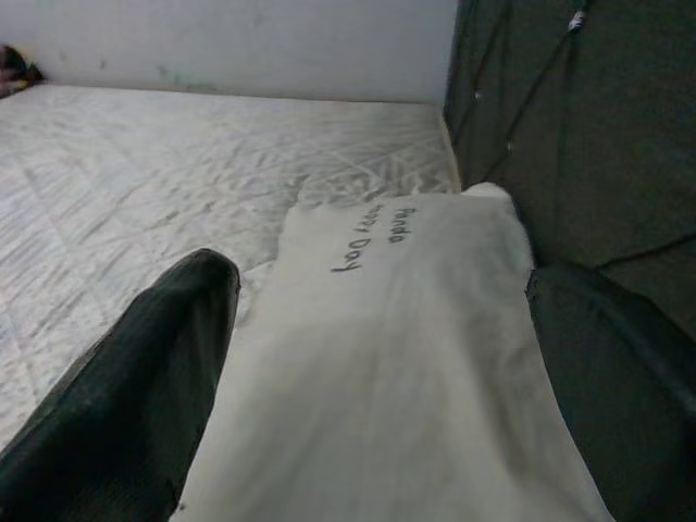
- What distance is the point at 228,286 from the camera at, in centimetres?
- It's about 9.5 cm away.
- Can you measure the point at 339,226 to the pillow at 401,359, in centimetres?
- Somewhere around 23.1 cm.
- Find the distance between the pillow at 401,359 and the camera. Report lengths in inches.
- The depth is 12.8 in.
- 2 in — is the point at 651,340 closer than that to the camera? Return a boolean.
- False
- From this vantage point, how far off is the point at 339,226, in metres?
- It's about 0.522 m away.
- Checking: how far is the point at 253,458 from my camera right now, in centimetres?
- The point at 253,458 sits about 30.5 cm away.
